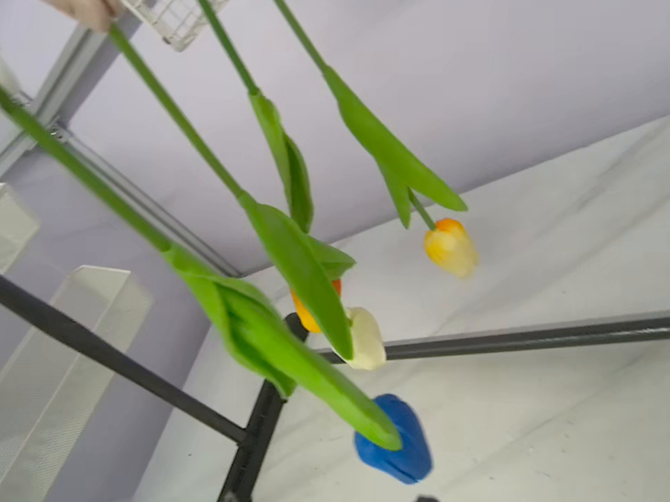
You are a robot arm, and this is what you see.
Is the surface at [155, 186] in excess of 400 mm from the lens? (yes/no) Yes
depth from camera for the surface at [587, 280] 376 mm
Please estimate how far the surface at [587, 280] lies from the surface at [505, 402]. 111 mm
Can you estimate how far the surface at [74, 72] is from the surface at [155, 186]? 215 mm
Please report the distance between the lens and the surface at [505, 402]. 362 mm
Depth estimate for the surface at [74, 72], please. 590 mm
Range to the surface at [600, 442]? 302 mm
